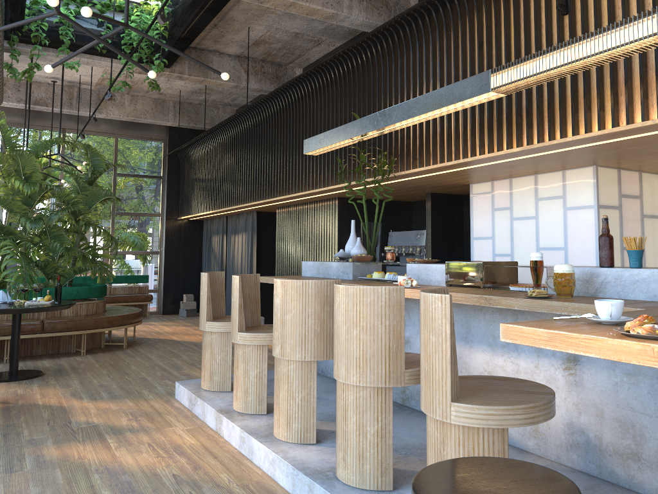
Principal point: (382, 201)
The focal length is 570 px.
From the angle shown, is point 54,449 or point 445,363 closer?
point 445,363

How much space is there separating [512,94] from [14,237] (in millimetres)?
6683

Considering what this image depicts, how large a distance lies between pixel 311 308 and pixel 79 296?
5.55m

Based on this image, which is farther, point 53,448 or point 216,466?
point 53,448

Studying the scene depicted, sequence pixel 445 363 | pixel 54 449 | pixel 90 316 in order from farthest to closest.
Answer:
pixel 90 316
pixel 54 449
pixel 445 363

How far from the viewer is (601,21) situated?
3.78 m

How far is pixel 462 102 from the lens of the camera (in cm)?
394

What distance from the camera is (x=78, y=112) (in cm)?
1007

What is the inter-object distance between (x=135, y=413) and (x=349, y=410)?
8.65ft

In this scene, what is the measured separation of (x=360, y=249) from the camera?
518 cm

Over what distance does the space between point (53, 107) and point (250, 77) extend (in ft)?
13.4

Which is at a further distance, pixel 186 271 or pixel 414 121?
pixel 186 271

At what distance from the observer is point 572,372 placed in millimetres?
3045

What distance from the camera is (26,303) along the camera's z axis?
5.95 metres

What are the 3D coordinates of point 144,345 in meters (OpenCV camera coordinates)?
(-3.36, 2.03, 8.05)

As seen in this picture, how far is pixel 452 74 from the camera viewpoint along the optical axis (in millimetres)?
5029

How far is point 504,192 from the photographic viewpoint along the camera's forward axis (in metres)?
5.77

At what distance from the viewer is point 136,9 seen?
7453mm

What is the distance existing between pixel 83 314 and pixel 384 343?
6388 millimetres

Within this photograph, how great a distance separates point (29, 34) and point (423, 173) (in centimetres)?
555

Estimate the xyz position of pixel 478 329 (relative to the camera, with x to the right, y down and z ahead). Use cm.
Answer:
(61, 82, 366)

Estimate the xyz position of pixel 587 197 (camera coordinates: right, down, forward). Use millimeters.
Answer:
(1768, -31, 4939)

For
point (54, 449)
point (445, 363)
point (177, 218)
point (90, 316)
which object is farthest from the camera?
point (177, 218)
